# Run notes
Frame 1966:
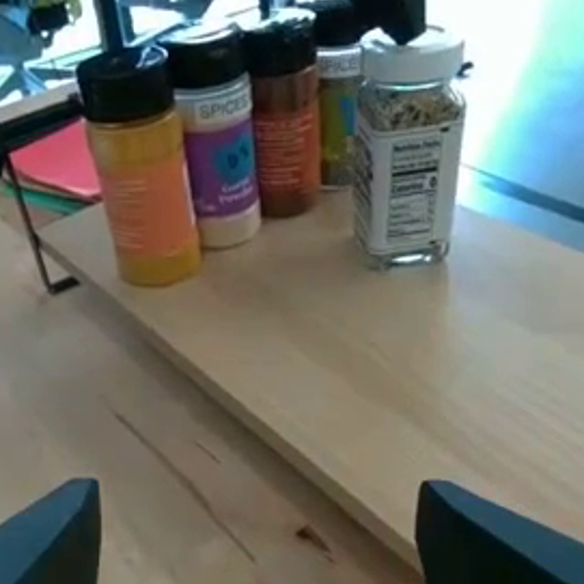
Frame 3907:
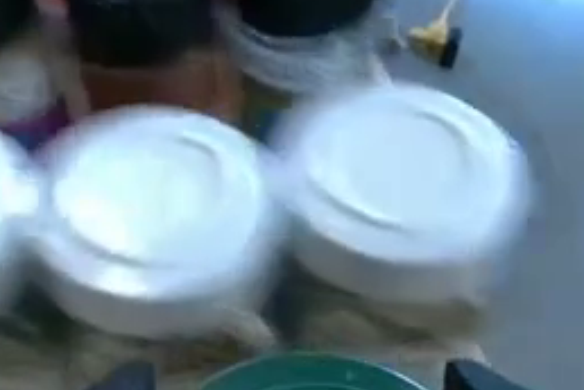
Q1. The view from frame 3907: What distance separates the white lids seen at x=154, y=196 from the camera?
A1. approx. 5 inches

